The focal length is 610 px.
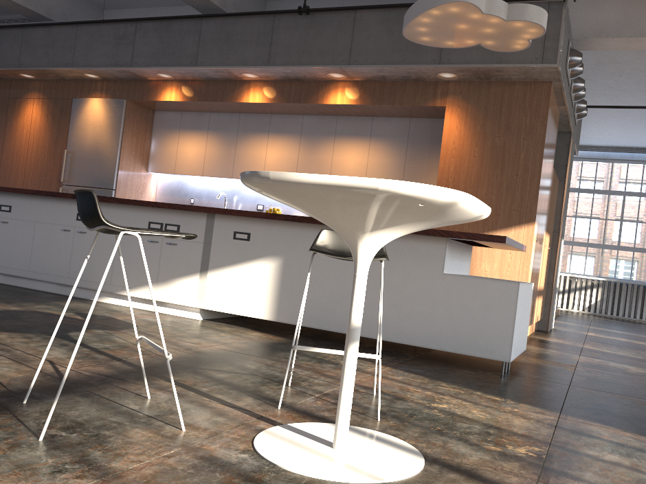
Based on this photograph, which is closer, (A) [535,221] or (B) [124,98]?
(A) [535,221]

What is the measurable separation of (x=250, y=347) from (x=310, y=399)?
1.36 m

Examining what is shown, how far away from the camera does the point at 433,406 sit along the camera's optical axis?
3.03 meters

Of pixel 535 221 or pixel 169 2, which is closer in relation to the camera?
pixel 535 221

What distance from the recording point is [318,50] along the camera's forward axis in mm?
6721

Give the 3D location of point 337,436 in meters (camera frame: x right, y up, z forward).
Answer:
(0.05, -0.71, 2.19)

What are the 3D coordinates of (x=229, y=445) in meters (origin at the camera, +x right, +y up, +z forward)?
(-0.32, -0.71, 2.13)

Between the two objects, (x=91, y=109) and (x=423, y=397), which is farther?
(x=91, y=109)

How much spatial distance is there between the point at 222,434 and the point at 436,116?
18.2 feet

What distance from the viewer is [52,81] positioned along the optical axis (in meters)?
9.11

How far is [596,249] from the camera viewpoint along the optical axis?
14.3m

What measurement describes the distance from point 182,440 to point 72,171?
7.46 meters

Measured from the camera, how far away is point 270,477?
1.88 metres

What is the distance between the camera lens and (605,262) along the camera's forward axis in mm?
14156

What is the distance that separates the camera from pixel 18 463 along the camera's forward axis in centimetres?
180

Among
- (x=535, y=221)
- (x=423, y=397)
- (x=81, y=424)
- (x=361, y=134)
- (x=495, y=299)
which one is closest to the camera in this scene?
(x=81, y=424)

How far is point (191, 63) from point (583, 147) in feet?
34.0

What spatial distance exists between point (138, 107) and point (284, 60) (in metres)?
2.80

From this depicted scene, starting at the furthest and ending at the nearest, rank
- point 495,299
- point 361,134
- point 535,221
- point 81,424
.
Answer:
point 361,134, point 535,221, point 495,299, point 81,424

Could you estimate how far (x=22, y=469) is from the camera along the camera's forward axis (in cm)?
176

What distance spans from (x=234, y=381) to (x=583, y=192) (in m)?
13.4

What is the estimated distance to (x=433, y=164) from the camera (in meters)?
7.14

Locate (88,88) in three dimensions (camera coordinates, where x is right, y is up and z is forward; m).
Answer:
(-3.30, 2.16, 8.80)
